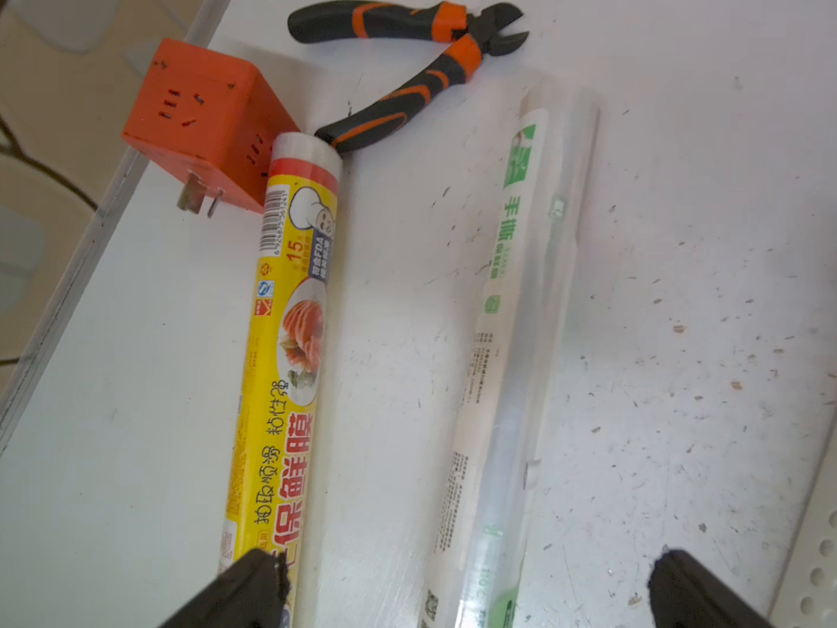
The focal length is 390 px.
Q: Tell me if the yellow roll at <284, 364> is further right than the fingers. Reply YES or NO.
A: NO
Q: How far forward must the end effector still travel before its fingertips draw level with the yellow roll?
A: 122 mm
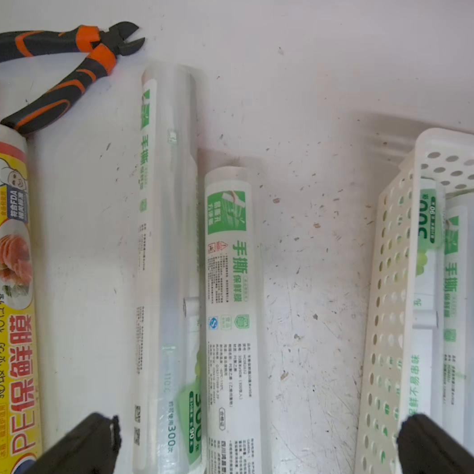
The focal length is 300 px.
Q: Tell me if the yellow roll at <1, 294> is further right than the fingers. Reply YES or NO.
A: NO
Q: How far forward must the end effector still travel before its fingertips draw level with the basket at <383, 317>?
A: 131 mm
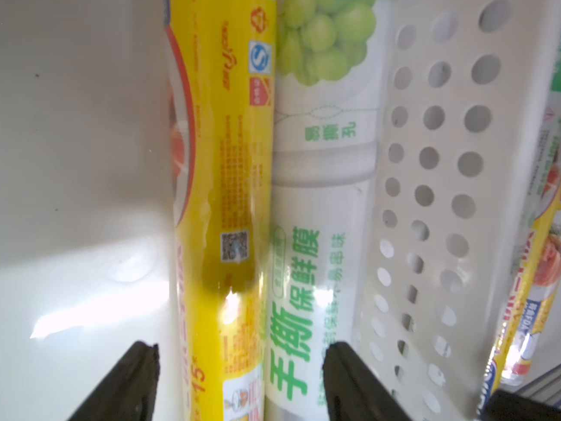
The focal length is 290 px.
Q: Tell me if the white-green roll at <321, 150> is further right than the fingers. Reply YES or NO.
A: YES
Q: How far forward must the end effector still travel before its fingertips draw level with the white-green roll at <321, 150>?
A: 44 mm
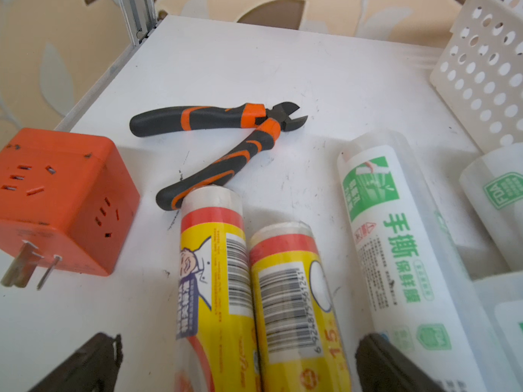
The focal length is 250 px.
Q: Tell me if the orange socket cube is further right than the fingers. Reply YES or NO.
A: NO
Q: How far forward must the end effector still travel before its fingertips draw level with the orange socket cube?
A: 46 mm
